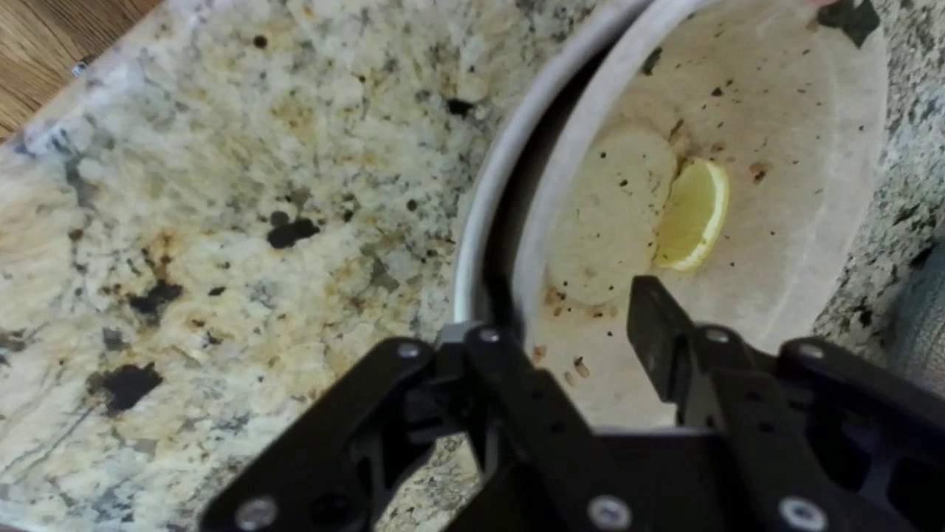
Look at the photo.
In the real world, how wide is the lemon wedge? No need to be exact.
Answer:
Probably around 26 mm.
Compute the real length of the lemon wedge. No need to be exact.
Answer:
53 mm.
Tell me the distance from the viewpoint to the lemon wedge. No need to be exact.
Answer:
Depth: 247 mm.
